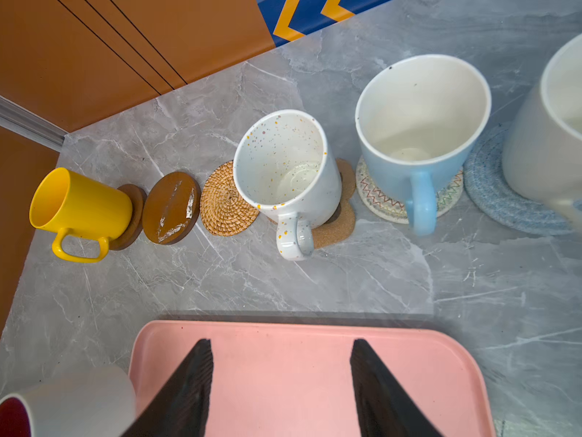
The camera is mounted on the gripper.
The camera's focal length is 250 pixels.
Find the left/right offset of the speckled cup at <284, 166> relative to the tips of the gripper.
Right by 0.3 centimeters.
In this wrist-cam shot, is the yellow cup at <76, 208> on the left or the right side of the fingers?
[a] left
[b] right
a
Does the tan woven coaster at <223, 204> lie left or right of the jaws?
[a] left
[b] right
a
What distance along the pointing axis separates the jaws from the speckled cup at <284, 166>?
[a] 100.0 centimeters
[b] 47.6 centimeters
[c] 210.1 centimeters
[d] 22.6 centimeters
d
How much does the wrist need to advance for the fingertips to be even with the yellow cup at <76, 208>?
[a] 23.1 centimeters
[b] 8.1 centimeters
[c] 13.7 centimeters
a
